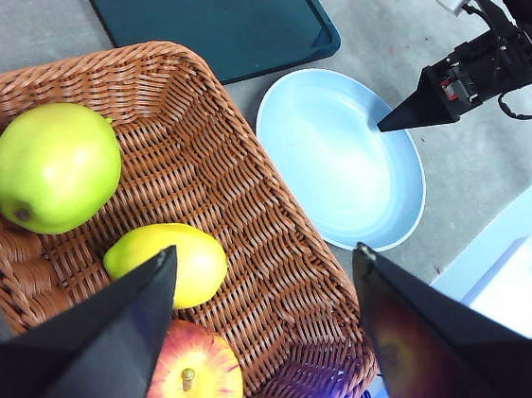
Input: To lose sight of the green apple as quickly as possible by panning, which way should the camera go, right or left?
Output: right
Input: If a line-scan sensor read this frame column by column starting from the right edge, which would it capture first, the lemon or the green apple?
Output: the lemon
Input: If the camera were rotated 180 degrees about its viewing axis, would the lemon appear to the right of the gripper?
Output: yes
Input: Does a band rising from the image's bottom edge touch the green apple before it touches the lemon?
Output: no
